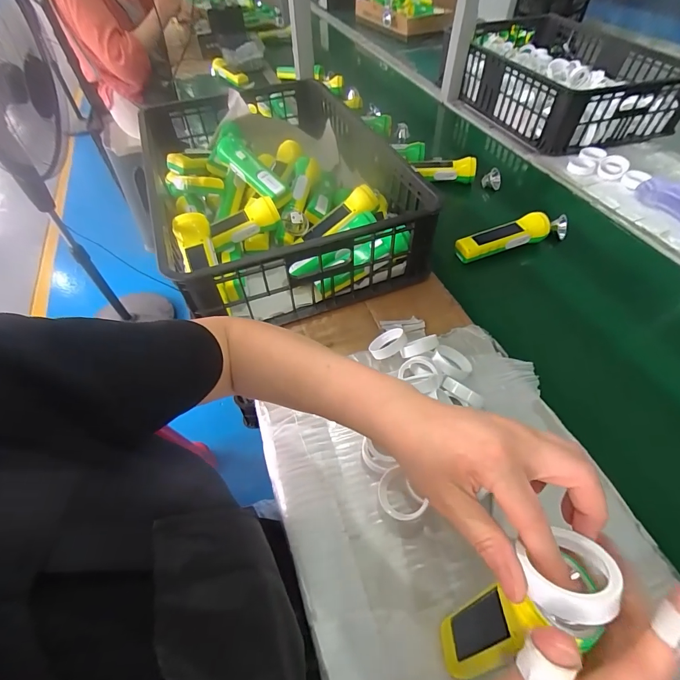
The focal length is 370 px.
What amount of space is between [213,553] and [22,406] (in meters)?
0.145

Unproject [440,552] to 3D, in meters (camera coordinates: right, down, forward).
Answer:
(0.101, 0.214, 0.368)

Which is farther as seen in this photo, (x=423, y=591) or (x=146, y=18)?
(x=146, y=18)

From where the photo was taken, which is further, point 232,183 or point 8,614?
point 232,183

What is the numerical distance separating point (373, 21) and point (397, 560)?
201.7 cm

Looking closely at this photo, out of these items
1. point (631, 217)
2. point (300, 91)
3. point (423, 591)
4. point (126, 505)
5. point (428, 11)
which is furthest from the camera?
point (428, 11)

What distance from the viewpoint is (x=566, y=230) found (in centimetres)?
68.1

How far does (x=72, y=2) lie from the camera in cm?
112.6

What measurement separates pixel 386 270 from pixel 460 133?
816 millimetres

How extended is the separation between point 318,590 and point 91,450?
0.249 metres

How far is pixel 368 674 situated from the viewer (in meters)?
0.313

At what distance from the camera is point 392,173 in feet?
1.989

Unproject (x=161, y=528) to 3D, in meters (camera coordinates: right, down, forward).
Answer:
(-0.108, 0.115, 0.222)

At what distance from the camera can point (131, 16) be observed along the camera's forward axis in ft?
4.250

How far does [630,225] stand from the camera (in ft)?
2.271

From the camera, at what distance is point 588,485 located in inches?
8.52

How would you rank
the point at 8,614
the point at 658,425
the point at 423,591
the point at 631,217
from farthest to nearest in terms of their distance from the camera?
the point at 631,217, the point at 658,425, the point at 423,591, the point at 8,614

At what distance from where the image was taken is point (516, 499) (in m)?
0.212

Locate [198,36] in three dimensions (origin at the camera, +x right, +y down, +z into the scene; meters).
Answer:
(-0.543, -1.168, 1.406)

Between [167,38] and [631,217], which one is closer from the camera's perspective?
[631,217]

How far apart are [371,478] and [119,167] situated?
1.810 meters

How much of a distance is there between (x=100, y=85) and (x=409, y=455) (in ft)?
6.114

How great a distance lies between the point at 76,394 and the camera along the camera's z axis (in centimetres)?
21.3
